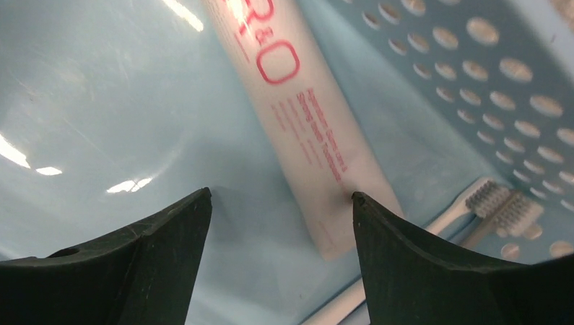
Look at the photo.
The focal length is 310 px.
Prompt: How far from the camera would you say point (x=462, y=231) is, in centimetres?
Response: 17.1 centimetres.

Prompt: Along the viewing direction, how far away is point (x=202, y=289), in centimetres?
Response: 17.3 centimetres.

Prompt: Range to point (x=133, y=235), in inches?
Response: 3.5 inches.

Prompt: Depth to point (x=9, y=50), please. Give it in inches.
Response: 5.1 inches.

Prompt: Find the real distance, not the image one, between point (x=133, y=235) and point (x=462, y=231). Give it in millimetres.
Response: 164 millimetres.

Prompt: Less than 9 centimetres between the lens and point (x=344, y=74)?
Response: Nope.

